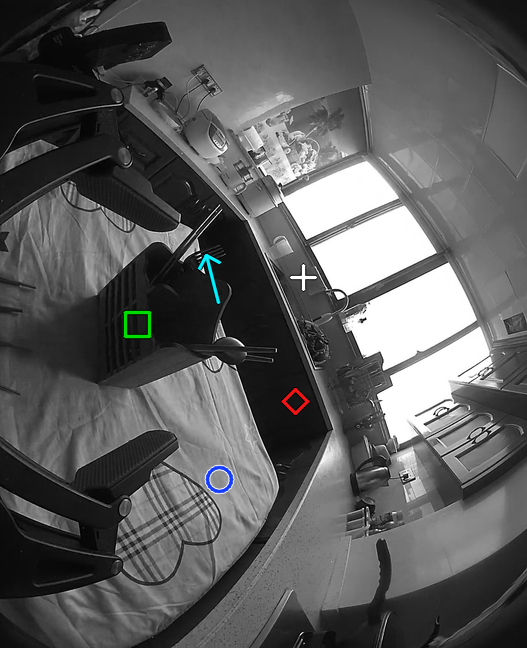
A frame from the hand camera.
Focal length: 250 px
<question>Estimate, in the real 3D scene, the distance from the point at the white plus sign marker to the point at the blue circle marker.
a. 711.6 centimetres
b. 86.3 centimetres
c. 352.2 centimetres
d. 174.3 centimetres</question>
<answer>d</answer>
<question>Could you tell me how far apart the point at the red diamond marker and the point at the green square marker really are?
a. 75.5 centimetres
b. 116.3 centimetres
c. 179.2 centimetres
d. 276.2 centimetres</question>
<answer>b</answer>
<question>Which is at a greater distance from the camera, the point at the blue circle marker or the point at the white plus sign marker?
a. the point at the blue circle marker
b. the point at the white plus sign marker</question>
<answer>b</answer>
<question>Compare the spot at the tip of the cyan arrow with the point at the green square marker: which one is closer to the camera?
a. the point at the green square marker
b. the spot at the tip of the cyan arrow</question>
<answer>a</answer>
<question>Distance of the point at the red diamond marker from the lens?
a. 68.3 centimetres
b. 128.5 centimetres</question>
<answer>b</answer>
